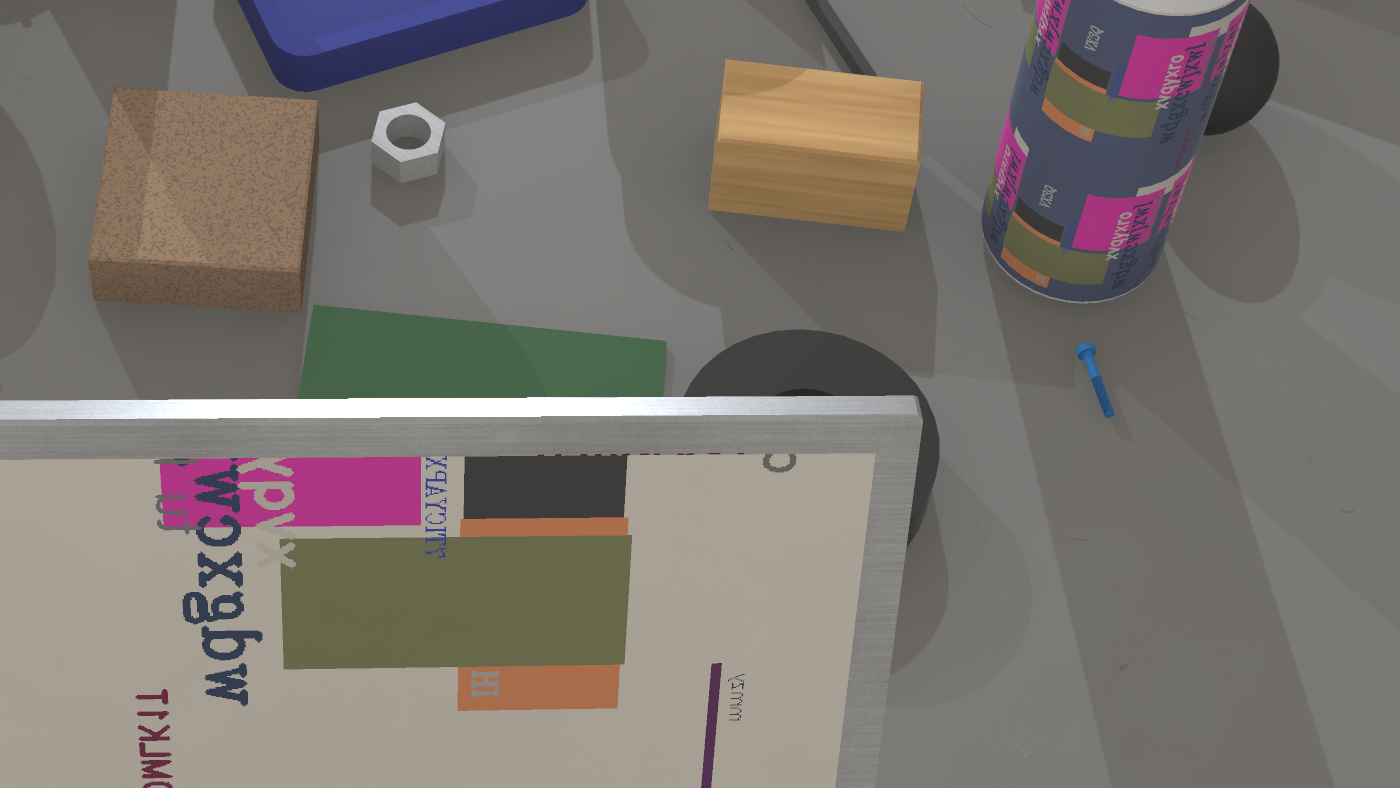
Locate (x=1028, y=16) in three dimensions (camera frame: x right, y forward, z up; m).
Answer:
(0.100, 0.941, 0.115)

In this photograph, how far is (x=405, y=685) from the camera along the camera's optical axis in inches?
25.86

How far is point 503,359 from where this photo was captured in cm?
85.3

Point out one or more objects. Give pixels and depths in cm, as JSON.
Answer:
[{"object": "block", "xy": [816, 145], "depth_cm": 86.4}, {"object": "box", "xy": [205, 200], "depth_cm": 85.2}]

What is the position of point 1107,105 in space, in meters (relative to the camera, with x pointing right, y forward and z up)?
(0.106, 0.805, 0.075)

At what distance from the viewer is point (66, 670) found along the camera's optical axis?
0.646m

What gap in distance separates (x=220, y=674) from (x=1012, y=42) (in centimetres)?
38.2

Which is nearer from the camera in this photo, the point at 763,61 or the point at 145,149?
the point at 145,149

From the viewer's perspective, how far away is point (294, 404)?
61.5 centimetres

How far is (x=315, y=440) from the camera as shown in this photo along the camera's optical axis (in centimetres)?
61.5

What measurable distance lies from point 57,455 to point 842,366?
283 mm

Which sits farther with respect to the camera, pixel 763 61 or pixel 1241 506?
pixel 763 61

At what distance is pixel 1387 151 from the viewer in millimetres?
923

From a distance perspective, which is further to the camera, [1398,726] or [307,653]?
[1398,726]

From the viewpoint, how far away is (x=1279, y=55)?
94.0 centimetres

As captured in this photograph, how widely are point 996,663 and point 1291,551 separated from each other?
9.2 cm

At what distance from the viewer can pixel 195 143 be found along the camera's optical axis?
0.862 m

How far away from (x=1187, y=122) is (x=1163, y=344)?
3.29 inches
